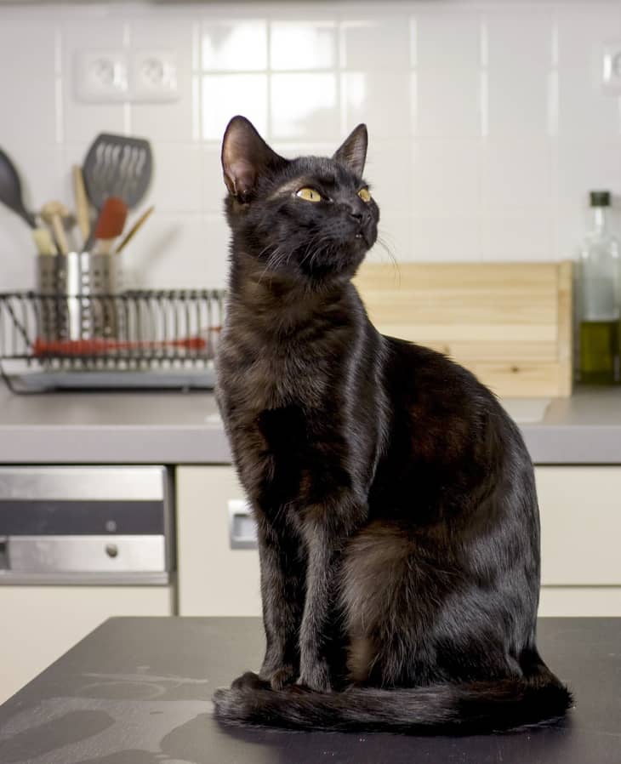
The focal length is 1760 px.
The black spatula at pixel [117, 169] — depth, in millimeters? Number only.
2525
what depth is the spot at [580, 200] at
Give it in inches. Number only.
97.5
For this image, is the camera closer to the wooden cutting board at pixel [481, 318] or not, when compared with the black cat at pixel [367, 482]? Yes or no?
No
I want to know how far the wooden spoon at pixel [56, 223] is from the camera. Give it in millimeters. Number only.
2480
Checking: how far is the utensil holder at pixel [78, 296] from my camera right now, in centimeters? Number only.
235.9
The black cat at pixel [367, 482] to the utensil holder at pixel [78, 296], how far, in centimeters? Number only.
98.2
